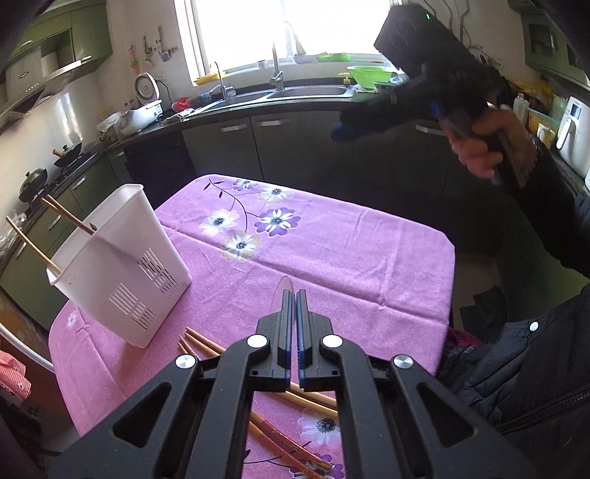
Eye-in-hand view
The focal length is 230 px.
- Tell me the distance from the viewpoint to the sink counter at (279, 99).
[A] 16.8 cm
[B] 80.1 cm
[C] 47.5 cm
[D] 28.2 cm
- B
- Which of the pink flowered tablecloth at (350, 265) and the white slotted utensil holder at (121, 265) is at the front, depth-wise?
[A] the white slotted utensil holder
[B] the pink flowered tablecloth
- A
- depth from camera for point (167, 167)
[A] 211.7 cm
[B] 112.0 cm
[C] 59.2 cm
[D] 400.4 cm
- B
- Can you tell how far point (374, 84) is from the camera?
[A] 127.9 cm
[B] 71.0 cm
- B
